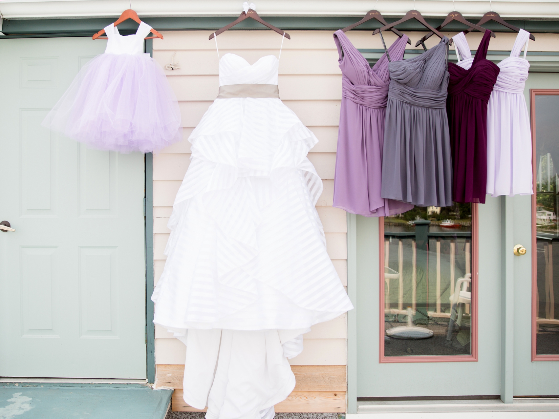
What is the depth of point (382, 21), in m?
1.754
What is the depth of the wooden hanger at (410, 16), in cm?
175.8
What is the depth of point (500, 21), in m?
1.798
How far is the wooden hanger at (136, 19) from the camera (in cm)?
180.3
